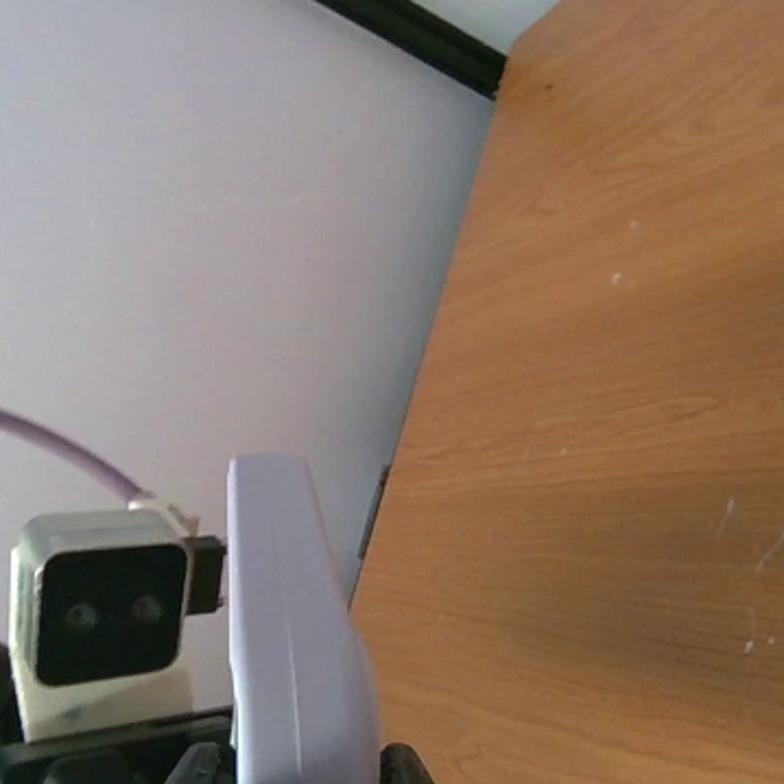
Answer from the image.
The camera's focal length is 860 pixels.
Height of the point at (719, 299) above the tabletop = 0.0 centimeters
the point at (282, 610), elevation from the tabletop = 26.6 centimeters
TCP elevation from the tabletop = 25.5 centimeters
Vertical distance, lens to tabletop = 29.9 centimeters
